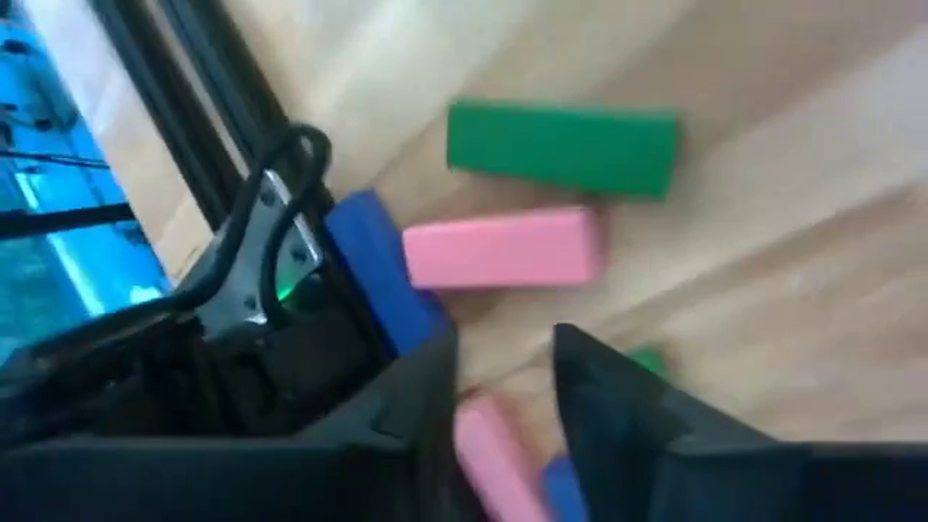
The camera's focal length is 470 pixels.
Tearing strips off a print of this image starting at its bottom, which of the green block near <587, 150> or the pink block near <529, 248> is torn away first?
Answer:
The pink block
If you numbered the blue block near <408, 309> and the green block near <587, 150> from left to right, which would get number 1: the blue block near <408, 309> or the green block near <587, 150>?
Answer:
The blue block
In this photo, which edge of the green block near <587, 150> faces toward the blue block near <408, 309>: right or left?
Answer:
Left
